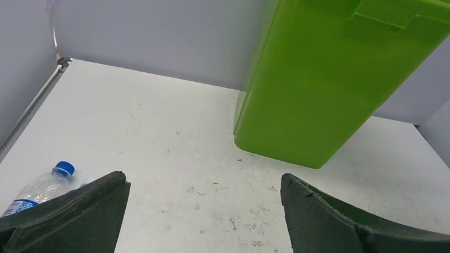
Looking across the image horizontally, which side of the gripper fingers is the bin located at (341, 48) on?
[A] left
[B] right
B

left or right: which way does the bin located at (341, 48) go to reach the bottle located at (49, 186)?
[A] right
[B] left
B

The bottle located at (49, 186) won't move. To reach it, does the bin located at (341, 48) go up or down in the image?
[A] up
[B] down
B

